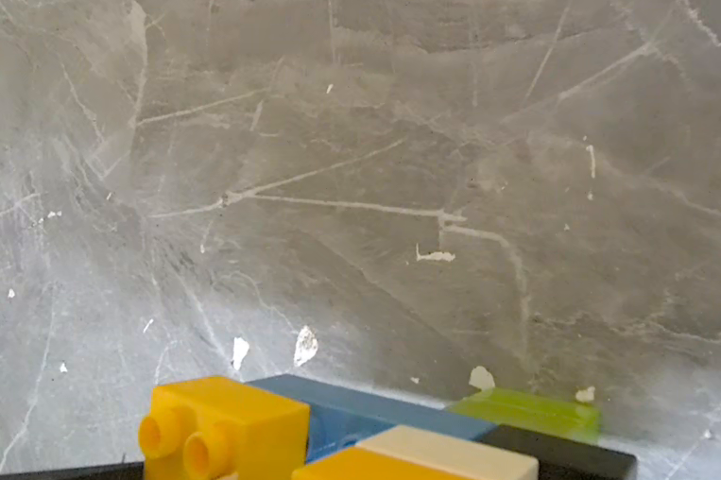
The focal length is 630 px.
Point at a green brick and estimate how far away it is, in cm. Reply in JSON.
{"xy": [533, 407], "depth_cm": 15.4}
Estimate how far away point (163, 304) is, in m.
0.223
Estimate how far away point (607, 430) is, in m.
0.157
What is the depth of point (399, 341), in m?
0.183
